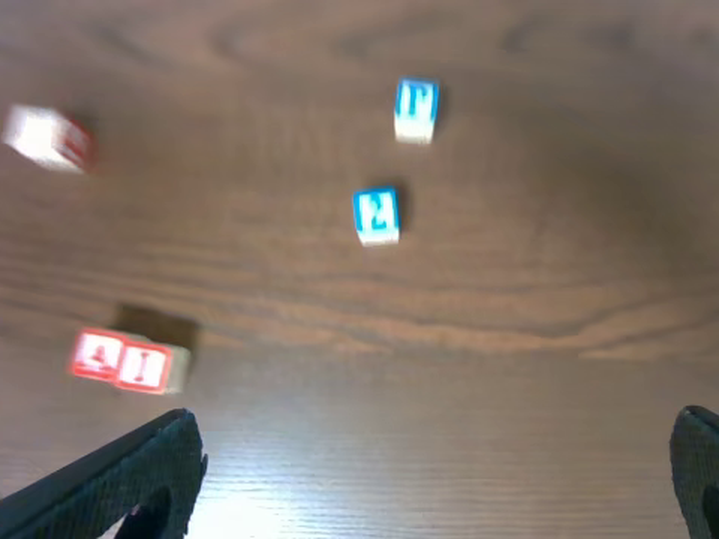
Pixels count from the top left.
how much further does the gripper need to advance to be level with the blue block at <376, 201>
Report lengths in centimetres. 26.0
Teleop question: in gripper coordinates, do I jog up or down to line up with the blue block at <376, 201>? down
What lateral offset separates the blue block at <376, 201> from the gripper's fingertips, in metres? 0.039 left
